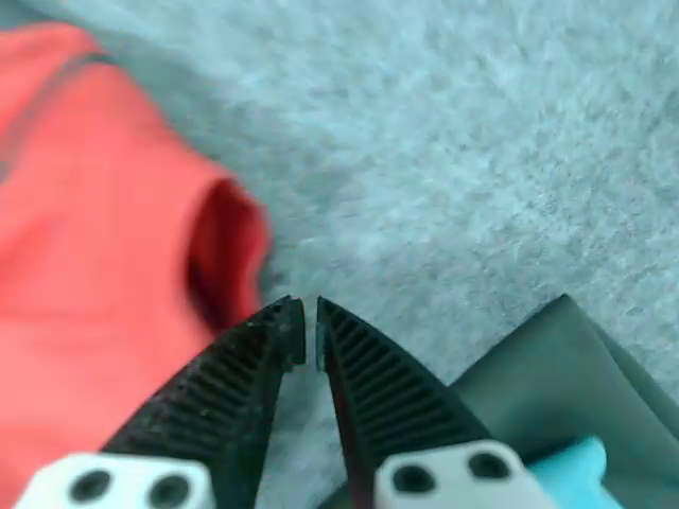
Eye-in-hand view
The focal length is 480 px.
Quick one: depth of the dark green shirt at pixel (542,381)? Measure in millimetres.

152 millimetres

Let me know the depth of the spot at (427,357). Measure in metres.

0.163 metres

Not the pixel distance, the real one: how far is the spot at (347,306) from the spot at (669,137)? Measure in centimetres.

11.0 centimetres

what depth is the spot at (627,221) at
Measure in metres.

0.153 metres

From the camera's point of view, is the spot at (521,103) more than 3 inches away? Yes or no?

yes

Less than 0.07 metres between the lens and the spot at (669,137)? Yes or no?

no

